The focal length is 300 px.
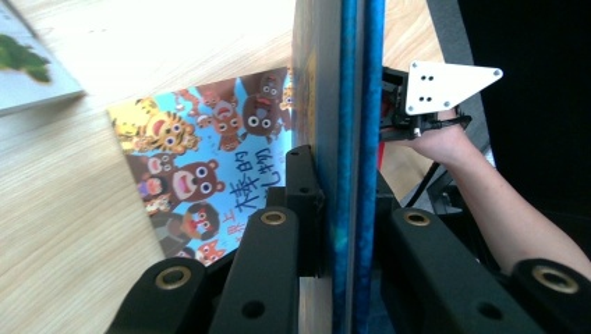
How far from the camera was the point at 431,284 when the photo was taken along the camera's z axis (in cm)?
5.5

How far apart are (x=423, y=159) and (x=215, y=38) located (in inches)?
15.21

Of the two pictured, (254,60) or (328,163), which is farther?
(254,60)

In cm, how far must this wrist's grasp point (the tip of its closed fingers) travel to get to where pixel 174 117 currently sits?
25.4

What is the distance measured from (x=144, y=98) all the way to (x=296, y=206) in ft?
0.95

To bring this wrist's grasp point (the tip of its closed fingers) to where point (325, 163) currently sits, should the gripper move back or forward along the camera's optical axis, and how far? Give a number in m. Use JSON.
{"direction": "back", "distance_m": 0.025}

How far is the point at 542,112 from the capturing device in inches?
41.28

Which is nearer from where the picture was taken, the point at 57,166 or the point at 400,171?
the point at 57,166

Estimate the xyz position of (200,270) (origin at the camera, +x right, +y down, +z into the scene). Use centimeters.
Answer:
(-2.0, 2.1, 6.2)

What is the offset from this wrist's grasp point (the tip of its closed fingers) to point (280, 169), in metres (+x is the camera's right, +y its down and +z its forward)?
(-0.028, 0.001, 0.265)

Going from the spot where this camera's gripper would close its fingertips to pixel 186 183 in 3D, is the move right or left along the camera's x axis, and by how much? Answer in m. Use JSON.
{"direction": "left", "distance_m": 0.128}

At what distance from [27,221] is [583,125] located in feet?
4.53

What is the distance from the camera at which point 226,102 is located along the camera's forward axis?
34.1 centimetres

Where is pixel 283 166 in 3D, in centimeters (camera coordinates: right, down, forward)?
(-1.4, -0.1, 37.8)

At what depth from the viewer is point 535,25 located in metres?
0.94

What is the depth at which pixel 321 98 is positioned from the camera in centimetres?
9.3

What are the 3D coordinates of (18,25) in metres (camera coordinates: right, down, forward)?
(-0.233, -0.119, 0.254)

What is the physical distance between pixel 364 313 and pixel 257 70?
1.128 ft

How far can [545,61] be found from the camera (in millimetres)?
968

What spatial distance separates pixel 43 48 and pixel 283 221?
0.32 m

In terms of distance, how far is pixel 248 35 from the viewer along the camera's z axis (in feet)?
1.19

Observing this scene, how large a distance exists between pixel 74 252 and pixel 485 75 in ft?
1.44

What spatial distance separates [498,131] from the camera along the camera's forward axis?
1.23 meters

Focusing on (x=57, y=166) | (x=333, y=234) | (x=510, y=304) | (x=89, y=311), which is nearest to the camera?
(x=510, y=304)

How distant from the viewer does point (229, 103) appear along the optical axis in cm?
34.2

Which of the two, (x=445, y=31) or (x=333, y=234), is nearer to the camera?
(x=333, y=234)

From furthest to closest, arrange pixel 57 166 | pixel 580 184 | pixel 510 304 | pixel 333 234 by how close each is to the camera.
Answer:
1. pixel 580 184
2. pixel 57 166
3. pixel 333 234
4. pixel 510 304
